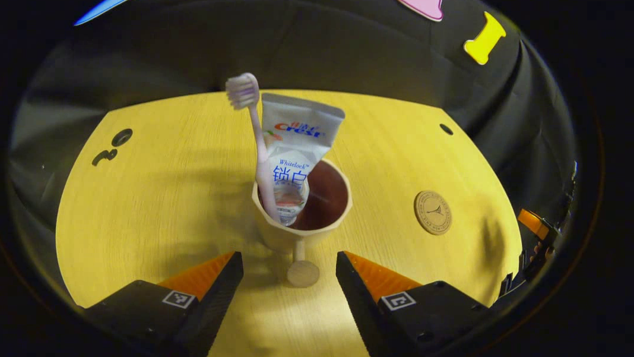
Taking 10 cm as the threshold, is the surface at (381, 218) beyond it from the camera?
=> yes
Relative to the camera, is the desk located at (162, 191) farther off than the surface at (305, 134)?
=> yes
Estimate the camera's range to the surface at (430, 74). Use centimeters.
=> Maybe 36.7 cm.
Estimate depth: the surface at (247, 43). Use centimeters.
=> 22.8 cm from the camera.
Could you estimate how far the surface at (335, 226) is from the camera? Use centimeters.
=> I'd say 13.2 cm.
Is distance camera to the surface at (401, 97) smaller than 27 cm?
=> no
